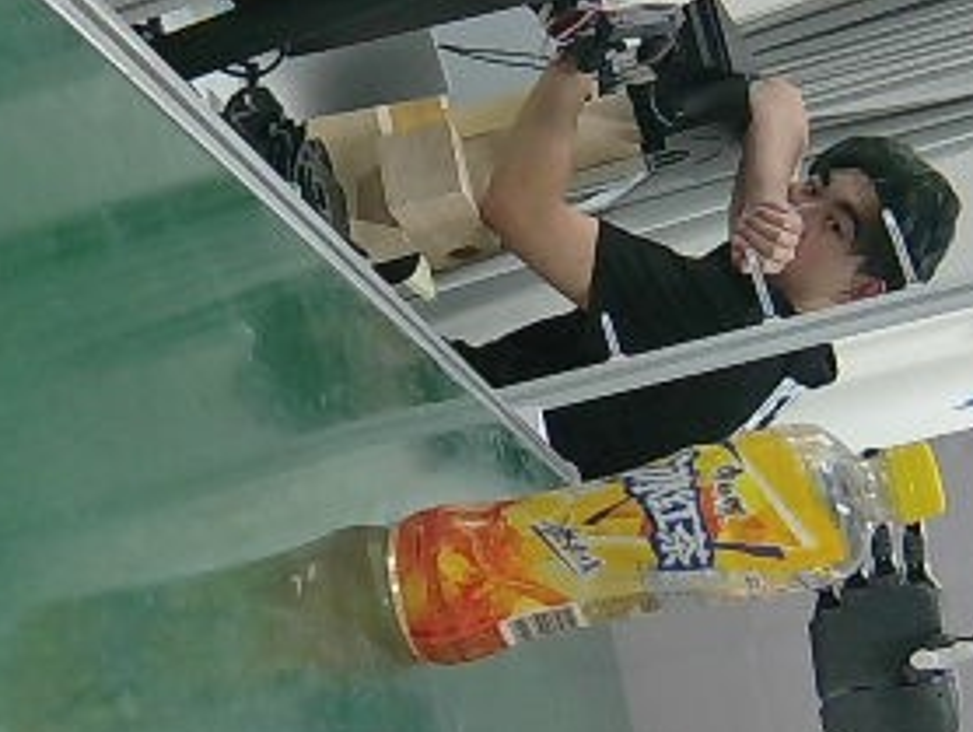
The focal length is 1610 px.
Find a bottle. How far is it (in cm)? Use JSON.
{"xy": [768, 509], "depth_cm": 67.9}
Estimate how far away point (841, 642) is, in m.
1.343
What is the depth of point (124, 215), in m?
0.440
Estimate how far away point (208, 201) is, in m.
0.525
